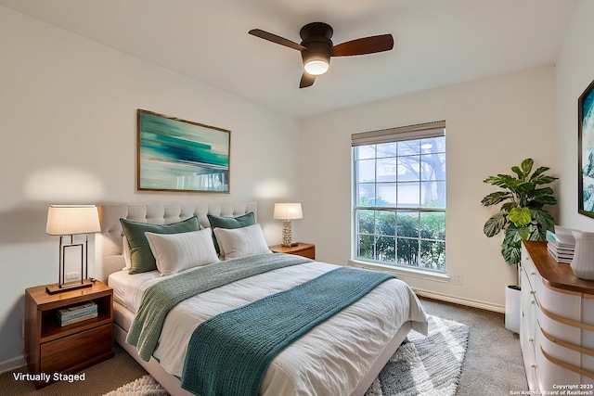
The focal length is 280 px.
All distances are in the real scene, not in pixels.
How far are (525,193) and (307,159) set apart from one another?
2935 mm

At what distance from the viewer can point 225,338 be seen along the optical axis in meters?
1.41

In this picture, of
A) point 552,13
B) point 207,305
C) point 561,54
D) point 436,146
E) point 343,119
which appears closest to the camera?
point 207,305

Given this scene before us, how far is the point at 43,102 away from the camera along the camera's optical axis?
2268 millimetres

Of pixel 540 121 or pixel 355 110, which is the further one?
pixel 355 110

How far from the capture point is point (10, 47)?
2117mm

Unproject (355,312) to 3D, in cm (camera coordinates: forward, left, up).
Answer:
(175, -36, -70)

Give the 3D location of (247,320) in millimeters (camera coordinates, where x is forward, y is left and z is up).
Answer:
(1551, 272, -671)

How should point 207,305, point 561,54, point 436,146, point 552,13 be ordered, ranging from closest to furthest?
point 207,305 → point 552,13 → point 561,54 → point 436,146

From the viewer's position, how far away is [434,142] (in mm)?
3633

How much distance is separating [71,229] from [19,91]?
1.15m

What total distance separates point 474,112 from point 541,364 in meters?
2.76

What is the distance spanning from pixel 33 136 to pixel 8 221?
669mm

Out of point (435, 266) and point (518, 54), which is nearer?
point (518, 54)

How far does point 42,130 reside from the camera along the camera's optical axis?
7.43 ft

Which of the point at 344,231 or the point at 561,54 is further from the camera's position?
the point at 344,231

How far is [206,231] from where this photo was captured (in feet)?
9.39

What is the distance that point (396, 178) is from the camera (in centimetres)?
395

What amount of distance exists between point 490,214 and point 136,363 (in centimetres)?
372

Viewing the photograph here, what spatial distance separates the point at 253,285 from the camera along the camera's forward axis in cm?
215

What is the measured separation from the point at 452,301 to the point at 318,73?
306 centimetres

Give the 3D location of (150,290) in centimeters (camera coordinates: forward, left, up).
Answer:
(201, 104, -66)

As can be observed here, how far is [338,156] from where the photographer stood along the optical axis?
4379 mm
